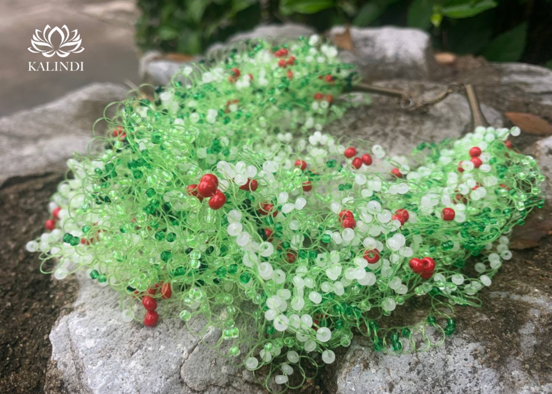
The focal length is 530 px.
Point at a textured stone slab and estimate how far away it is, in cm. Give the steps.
Position in the image: (390, 53)
Opposite edges: (330, 35), (434, 61)
Span in pixels = √((434 - 330)² + (61 - 35)²) = 107 px
Real span ≈ 6.4 cm
Distance from the camera = focal length × real span / span in pixels = 530 × 6.4 / 107 = 31.7 cm
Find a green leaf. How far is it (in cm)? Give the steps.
Position in the image: (508, 45)
Opposite edges: (488, 60), (526, 30)
Span in pixels = √((526 - 488)² + (60 - 30)²) = 48 px
Real span ≈ 3.0 cm
Distance from the camera = focal length × real span / span in pixels = 530 × 3.0 / 48 = 33.1 cm
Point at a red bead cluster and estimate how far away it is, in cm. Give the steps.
Position in the image: (153, 303)
Opposite edges: (144, 325), (163, 283)
Span in pixels = √((163 - 144)² + (325 - 283)²) = 46 px
Real span ≈ 1.7 cm
Distance from the camera = focal length × real span / span in pixels = 530 × 1.7 / 46 = 19.6 cm
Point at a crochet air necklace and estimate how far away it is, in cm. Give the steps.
Position in the image: (285, 213)
Opposite edges: (54, 194), (541, 206)
Span in pixels = √((541 - 54)² + (206 - 194)²) = 487 px
Real span ≈ 17.9 cm
Distance from the camera = focal length × real span / span in pixels = 530 × 17.9 / 487 = 19.5 cm
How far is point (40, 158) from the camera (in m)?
0.277
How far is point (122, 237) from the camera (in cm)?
19.1
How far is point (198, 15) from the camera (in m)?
0.398
